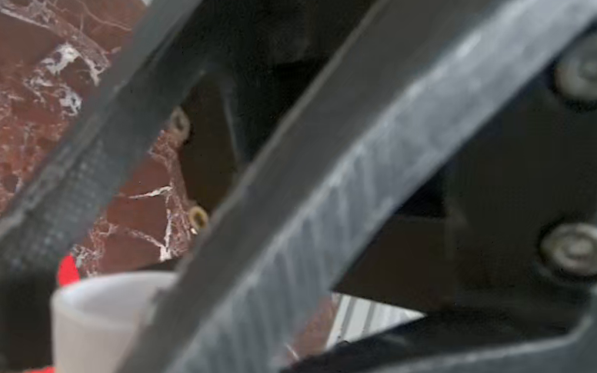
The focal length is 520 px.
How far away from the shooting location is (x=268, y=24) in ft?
0.36

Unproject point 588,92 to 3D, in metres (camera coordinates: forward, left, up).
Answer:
(0.071, -0.031, 0.009)

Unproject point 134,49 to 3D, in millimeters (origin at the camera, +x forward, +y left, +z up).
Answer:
(90, 29, 22)

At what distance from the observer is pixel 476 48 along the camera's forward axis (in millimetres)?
56

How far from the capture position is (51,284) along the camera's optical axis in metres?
0.07

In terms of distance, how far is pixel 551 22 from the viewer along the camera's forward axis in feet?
0.20

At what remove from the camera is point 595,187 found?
0.07 meters

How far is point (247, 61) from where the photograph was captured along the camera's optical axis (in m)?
0.10

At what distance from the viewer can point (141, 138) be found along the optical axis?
8.1 centimetres

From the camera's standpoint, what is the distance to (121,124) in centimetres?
7.8

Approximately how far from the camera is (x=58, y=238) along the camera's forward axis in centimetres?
6.9

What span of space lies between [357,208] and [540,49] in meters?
0.02

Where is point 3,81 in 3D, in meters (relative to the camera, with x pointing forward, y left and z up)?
(0.396, 0.241, 0.084)
